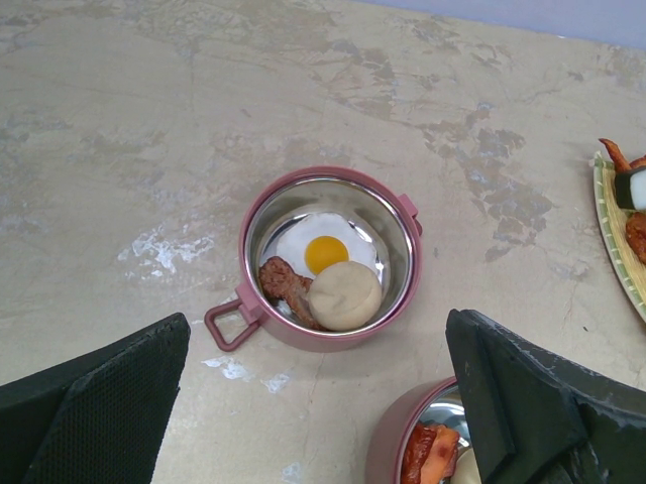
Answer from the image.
**can u tell if the lunch box at pixel (319, 189) is left or right of gripper
Reply in plain English.**
The lunch box at pixel (319, 189)? left.

**can u tell if the fried egg is left or right of gripper
Reply in plain English.**
The fried egg? left.

**The food at pixel (343, 294), left or right of the fingertips, and how much? Reply in plain English.**
About 0.004 metres right.

**Along the gripper's pointing direction, would the fried egg lie beyond a 0.4 metres advance? (Y/N)**
N

**Along the approach vector, what's the offset from the TCP to the lunch box at pixel (319, 189)? Reply in plain English.**
Around 0.207 metres forward.

**Suppose you drive the end effector forward by 0.2 metres. Would you still come up short of the food at pixel (343, 294)? (Y/N)**
N

